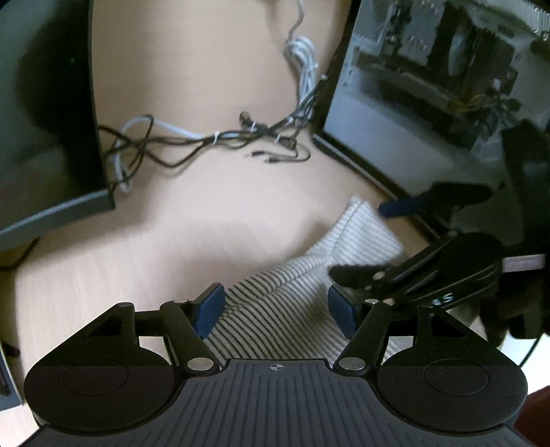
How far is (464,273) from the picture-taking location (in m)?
0.12

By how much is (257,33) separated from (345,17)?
0.20m

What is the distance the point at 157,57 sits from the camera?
274 mm

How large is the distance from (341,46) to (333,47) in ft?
0.25

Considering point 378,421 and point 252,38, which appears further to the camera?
point 252,38

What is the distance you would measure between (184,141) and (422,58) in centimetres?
37.2

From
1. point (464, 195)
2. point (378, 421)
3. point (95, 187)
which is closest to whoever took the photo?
point (378, 421)

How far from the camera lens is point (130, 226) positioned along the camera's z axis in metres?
0.27

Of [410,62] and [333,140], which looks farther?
[333,140]

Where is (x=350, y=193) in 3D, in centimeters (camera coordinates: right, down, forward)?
(11.9, -6.2, 39.5)

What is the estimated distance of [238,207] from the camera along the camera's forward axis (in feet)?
1.06

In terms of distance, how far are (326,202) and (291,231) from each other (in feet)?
0.28

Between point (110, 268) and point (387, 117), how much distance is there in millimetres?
416

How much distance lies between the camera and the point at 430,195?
0.726 feet

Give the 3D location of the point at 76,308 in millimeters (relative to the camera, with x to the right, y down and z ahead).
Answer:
(-187, 72, 189)

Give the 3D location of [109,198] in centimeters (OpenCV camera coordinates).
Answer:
(-11.7, -2.5, 16.1)

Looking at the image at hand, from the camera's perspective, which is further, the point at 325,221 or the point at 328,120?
the point at 328,120

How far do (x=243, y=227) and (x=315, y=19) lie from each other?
0.39 m

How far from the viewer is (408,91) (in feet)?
1.00

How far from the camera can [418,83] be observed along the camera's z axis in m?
0.29

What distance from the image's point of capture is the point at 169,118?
0.35m

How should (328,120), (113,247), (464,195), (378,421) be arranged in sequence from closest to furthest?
(378,421) → (464,195) → (113,247) → (328,120)

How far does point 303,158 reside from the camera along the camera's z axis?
437 mm
